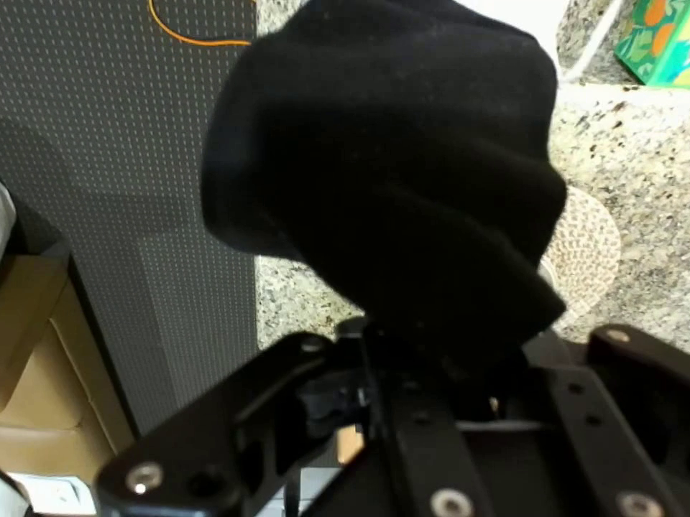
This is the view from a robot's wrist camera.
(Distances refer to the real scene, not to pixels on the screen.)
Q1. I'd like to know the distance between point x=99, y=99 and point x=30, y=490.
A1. 1.87 metres

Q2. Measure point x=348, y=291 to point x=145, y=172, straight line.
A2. 1.77 metres

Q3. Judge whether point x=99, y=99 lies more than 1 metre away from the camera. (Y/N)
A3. Y

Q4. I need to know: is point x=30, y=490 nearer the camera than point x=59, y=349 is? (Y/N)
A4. N

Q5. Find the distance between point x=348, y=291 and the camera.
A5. 0.12 metres

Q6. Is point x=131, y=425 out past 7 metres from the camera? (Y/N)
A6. N

